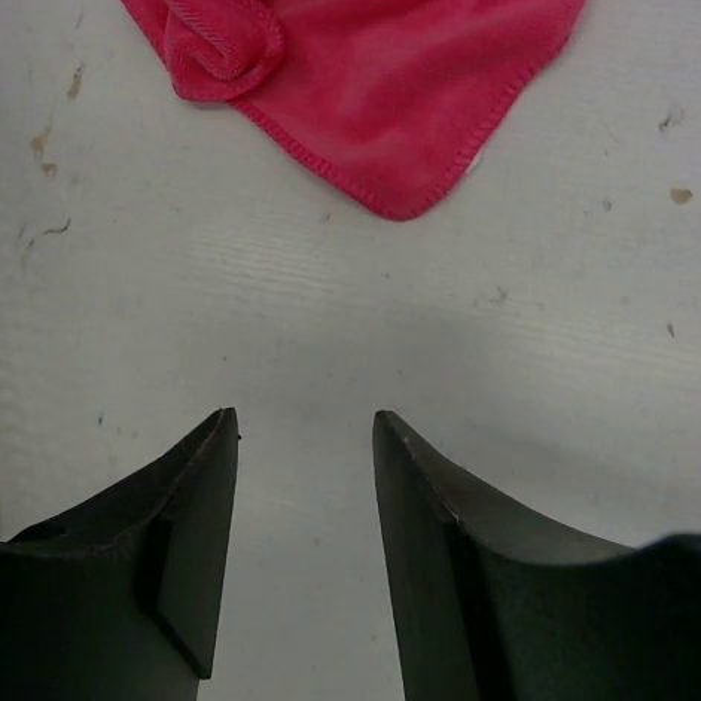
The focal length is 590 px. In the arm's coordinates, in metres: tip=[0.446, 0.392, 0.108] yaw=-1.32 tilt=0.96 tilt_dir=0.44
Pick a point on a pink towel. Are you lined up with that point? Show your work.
Pink towel: at (381, 84)
Where the gripper would land if it went straight down: (365, 410)
Error right in the image ≈ 0.011 m
Error up in the image ≈ 0.124 m
Image right, in the arm's axes = (cos(yaw), sin(yaw)) = (cos(-1.32), sin(-1.32)) = (0.248, -0.969)
Image up, in the arm's axes = (-sin(yaw), cos(yaw)) = (0.969, 0.248)
Move = error right * image right + error up * image up = 0.011 * (0.248, -0.969) + 0.124 * (0.969, 0.248) = (0.123, 0.020) m
Goal = tip + move = (0.446, 0.392) + (0.123, 0.020) = (0.569, 0.412) m
Distance to move = sqrt(0.123^2 + 0.020^2) = 0.125 m
Lined up (within 0.02 m)? 0.125 >= 0.02, so no
